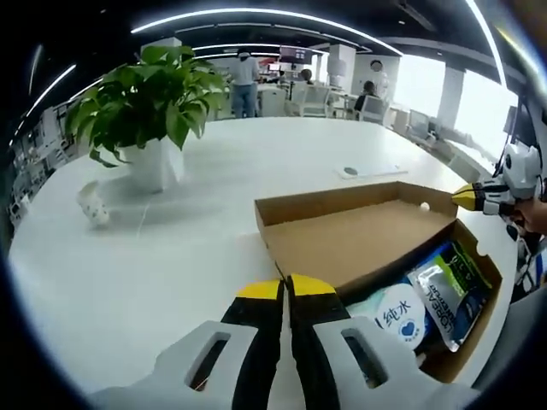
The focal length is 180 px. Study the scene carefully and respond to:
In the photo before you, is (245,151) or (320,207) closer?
(320,207)

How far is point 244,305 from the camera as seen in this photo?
77 millimetres

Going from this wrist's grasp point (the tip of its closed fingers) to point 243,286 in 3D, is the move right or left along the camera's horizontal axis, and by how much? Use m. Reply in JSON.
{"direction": "left", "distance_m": 0.045}

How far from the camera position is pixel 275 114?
2.96 m

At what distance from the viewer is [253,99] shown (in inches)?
96.09

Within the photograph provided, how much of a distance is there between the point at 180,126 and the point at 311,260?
0.25 meters

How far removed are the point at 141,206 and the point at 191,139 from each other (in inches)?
15.19

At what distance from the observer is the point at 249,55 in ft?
6.43

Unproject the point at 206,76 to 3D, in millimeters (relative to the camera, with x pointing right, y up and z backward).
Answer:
(-163, 266, -306)

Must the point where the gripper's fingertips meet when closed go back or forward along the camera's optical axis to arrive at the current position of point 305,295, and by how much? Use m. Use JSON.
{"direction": "back", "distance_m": 0.041}

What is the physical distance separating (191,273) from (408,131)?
13.491ft

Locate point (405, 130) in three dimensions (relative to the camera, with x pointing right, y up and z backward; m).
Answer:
(2.628, 1.434, -2.973)

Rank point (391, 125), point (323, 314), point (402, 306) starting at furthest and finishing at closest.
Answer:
1. point (391, 125)
2. point (402, 306)
3. point (323, 314)

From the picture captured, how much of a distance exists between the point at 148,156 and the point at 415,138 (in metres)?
4.12

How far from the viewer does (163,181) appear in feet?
1.10

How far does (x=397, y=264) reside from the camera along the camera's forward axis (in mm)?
147

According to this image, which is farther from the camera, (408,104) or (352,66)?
(352,66)

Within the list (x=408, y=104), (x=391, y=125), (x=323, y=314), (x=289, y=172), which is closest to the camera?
(x=323, y=314)

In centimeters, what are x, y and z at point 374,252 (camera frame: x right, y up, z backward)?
(10.3, -6.0, -17.4)

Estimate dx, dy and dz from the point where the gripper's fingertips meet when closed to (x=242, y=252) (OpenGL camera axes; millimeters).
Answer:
(-53, -28, -125)

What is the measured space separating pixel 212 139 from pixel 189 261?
49.1 centimetres

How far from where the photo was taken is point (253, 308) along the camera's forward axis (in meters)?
0.07

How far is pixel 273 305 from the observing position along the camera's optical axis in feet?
0.26

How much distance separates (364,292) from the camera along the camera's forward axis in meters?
0.15

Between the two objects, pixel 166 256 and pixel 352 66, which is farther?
pixel 352 66

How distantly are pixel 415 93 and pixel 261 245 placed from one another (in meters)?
5.76

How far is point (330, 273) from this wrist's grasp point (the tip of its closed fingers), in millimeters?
60
